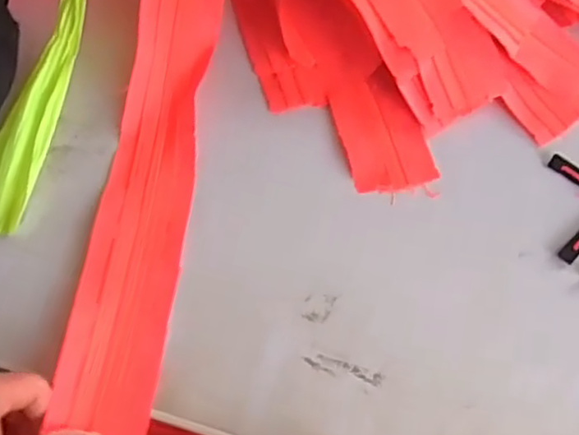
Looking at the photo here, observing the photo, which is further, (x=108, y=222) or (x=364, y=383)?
(x=108, y=222)

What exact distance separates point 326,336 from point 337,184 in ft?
0.385

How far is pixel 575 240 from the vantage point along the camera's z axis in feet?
1.412

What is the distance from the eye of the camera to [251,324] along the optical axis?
410mm

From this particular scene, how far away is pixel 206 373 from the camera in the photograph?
394 mm

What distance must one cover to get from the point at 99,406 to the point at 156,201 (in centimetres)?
14.8

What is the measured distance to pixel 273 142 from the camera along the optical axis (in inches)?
18.78

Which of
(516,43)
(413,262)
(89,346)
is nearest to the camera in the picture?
(89,346)

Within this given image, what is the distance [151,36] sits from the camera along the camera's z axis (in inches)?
19.11

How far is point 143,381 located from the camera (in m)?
0.392

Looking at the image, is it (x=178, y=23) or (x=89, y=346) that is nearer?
(x=89, y=346)

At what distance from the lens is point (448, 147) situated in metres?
0.469

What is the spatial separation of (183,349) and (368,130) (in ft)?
0.703

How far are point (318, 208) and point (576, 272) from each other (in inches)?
7.39

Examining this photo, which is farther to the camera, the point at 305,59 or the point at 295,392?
the point at 305,59

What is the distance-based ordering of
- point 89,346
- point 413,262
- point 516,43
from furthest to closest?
point 516,43
point 413,262
point 89,346

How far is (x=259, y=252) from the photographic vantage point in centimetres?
43.6

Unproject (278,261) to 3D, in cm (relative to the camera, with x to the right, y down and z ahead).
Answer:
(-0.8, 3.1, 43.4)

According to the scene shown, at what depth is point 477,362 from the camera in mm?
400

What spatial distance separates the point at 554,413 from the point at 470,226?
0.138 m

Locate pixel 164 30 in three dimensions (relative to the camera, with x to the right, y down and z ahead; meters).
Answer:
(-0.098, -0.146, 0.490)

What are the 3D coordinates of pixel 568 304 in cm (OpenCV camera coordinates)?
(19.1, 5.9, 41.1)

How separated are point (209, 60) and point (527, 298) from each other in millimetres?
304
